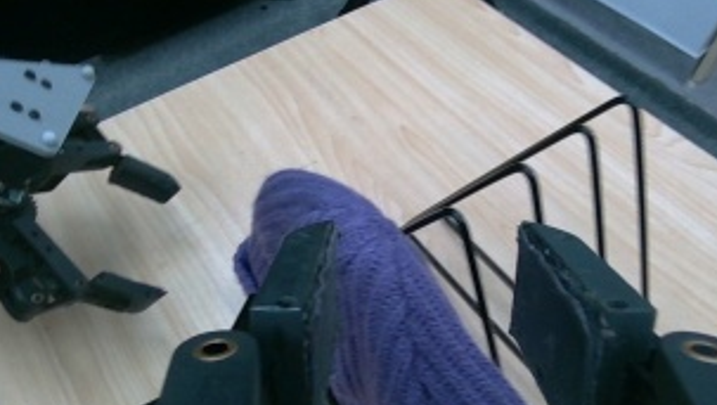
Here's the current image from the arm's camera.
<question>Out of the hat located at (415, 396) and the spot at pixel (637, 13), which one is the farther away?</question>
<answer>the spot at pixel (637, 13)</answer>
<question>Out of the spot at pixel (334, 91) and the spot at pixel (609, 195), which one is the farther away?</question>
<answer>the spot at pixel (334, 91)</answer>
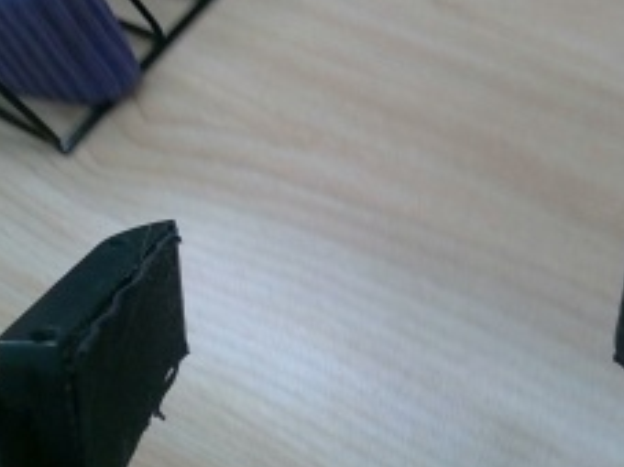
<question>Out of the spot at pixel (364, 15) and the spot at pixel (438, 262), which one is the farther away?</question>
<answer>the spot at pixel (364, 15)</answer>
<question>Out of the spot at pixel (221, 278) and the spot at pixel (158, 81), which one is the farther away?</question>
<answer>the spot at pixel (158, 81)</answer>
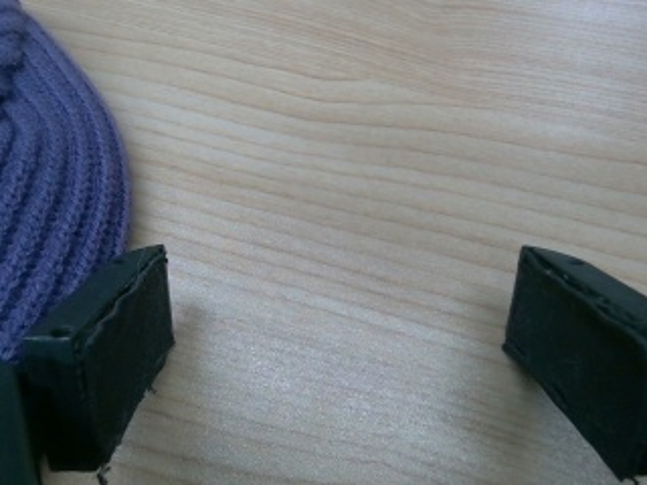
<question>Out of the spot at pixel (405, 427) and the spot at pixel (478, 245), which one is the farther away?</question>
<answer>the spot at pixel (478, 245)</answer>
<question>Out of the spot at pixel (110, 172) and the spot at pixel (300, 79), which one is the farther away?</question>
<answer>the spot at pixel (300, 79)</answer>
